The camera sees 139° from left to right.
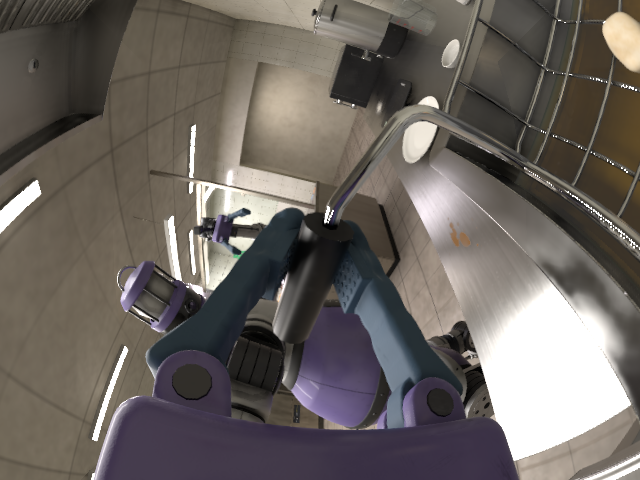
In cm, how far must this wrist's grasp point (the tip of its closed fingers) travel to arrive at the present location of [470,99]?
17.8

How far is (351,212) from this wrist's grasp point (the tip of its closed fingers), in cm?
274.7

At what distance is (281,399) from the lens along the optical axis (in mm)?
3444

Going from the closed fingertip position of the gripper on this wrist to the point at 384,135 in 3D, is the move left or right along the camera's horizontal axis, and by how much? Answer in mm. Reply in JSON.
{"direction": "right", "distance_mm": 25}

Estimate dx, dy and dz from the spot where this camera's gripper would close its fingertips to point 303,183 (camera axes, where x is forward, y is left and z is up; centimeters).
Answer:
(486.7, 31.7, 109.2)

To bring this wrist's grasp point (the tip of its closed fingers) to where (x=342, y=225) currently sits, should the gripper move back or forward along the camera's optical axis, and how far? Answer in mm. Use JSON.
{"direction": "back", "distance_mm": 25}

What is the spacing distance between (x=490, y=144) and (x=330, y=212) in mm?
71

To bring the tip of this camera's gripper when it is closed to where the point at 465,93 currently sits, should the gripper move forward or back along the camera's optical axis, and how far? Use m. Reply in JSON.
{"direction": "forward", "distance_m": 0.036}

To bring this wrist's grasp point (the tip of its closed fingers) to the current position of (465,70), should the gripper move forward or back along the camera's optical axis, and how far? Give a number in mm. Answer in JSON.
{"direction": "forward", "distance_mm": 34}

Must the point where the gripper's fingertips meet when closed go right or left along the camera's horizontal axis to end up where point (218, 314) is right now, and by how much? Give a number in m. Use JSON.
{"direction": "left", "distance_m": 0.026}

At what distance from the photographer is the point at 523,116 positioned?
0.577 ft

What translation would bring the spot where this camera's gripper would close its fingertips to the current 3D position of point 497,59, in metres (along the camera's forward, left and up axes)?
(0.015, -0.154, 0.153)

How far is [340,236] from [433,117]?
0.058m

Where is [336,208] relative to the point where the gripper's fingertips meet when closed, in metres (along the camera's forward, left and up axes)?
(-0.036, -0.009, 0.011)

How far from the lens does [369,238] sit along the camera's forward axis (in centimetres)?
256.0

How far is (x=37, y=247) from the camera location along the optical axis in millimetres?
987

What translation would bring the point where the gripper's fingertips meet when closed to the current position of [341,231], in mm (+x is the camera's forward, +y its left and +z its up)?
(-29, -11, 3)

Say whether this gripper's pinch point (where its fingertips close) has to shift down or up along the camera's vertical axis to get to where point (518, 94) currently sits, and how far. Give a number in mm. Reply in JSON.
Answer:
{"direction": "up", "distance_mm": 132}

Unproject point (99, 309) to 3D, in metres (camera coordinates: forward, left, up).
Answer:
(1.826, 2.102, -0.663)
